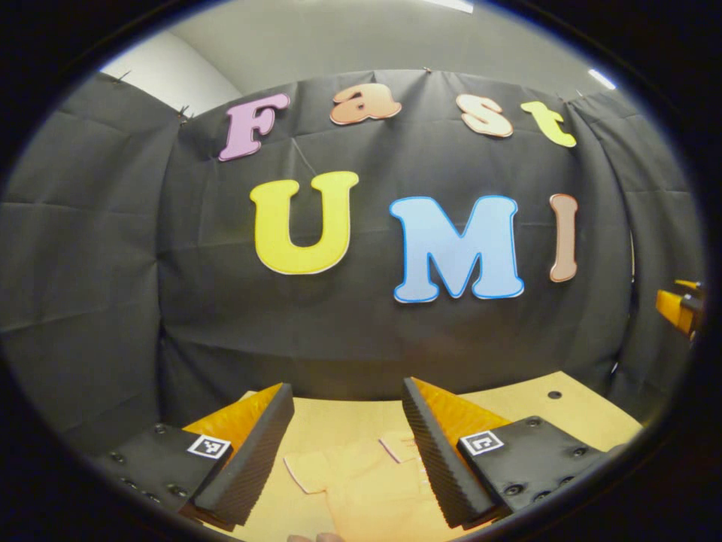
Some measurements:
i need the depth for the spot at (232,114) -> about 35.1 inches
light wooden table visible? -> yes
